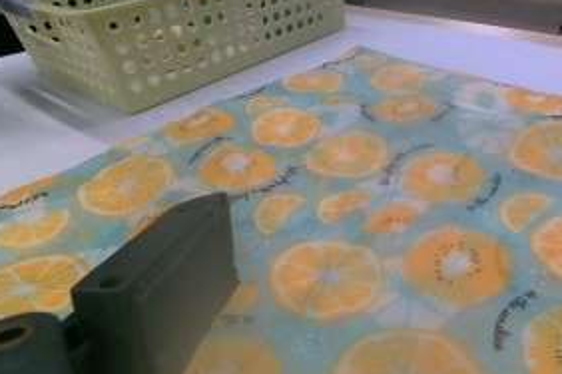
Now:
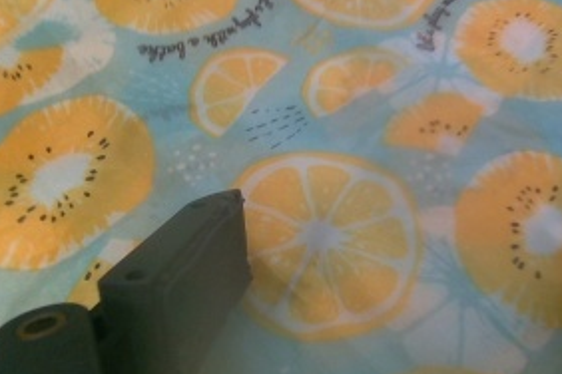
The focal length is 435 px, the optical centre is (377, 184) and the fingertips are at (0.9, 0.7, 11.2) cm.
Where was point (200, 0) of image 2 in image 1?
[255, 173]
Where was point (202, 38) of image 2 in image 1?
[258, 190]
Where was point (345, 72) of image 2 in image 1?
[338, 201]
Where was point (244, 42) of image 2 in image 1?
[281, 191]
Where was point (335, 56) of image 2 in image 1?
[332, 194]
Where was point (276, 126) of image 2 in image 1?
[300, 228]
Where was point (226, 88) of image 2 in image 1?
[272, 212]
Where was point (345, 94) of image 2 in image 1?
[339, 211]
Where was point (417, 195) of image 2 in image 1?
[381, 253]
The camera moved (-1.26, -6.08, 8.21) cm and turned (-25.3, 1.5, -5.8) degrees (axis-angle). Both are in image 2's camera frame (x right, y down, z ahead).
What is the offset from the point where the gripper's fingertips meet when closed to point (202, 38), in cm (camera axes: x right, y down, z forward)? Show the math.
Match in image 1: (258, 190)
Lens distortion: small
Corrected for the turn = (258, 190) rotated by (25.3, -1.5, 5.8) degrees = (243, -30)
Disparity in y = -30 - 38 = -68 px
Pixels from centre = -30 - 184 = -214 px
Depth = (focal length · move down - pixels from centre · move ahead) / disparity = (435 · (-6.08) - (-214) · 8.21) / (-68) = (-2644.8 - (-1756.94)) / (-68) = -887.86 / (-68) = 13.1 cm
Right of the camera = (x - centre x) · depth / focal length = (202 - 377) · 13.1 / 435 = -5.3 cm
Down from the camera = (y - centre y) · depth / focal length = (38 - 184) · 13.1 / 435 = -4.4 cm
From the fingertips = (right, down, depth) - fingertips = (-5.3, -4.4, 13.1) - (0.9, 0.7, 11.2) = (-6.2, -5.1, 1.9) cm
If I closed now, would that point be between the fingertips? no
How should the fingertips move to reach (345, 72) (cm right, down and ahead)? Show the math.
Match in image 1: (338, 201)
Lens distortion: small
Corrected for the turn = (338, 201) rotated by (25.3, -1.5, 5.8) degrees = (331, -6)
Disparity in y = -6 - 72 = -78 px
Pixels from centre = -6 - 184 = -190 px
Depth = (focal length · move down - pixels from centre · move ahead) / disparity = (435 · (-6.08) - (-190) · 8.21) / (-78) = (-2644.8 - (-1559.9)) / (-78) = -1084.9 / (-78) = 13.9 cm
Right of the camera = (x - centre x) · depth / focal length = (345 - 377) · 13.9 / 435 = -1.0 cm
Down from the camera = (y - centre y) · depth / focal length = (72 - 184) · 13.9 / 435 = -3.6 cm
From the fingertips = (right, down, depth) - fingertips = (-1.0, -3.6, 13.9) - (0.9, 0.7, 11.2) = (-1.9, -4.3, 2.7) cm
If I closed now, would that point be between the fingertips? no
